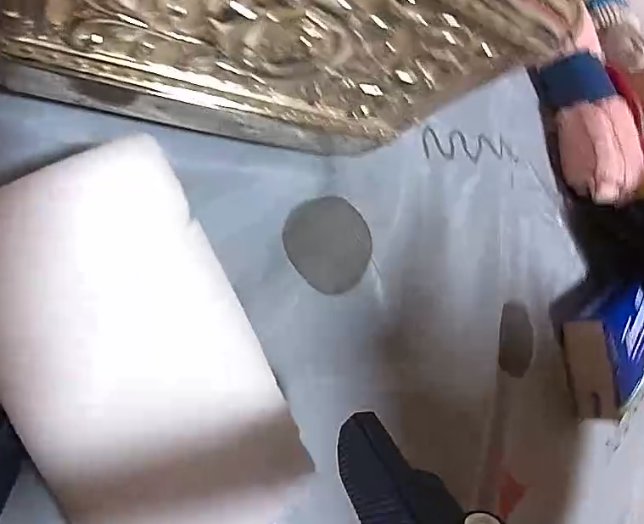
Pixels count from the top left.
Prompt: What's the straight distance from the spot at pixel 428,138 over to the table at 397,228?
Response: 4.4 cm

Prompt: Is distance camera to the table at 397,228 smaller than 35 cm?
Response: yes

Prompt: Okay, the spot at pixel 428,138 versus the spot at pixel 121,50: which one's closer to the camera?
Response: the spot at pixel 121,50

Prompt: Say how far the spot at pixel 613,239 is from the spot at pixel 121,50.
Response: 24.6 cm

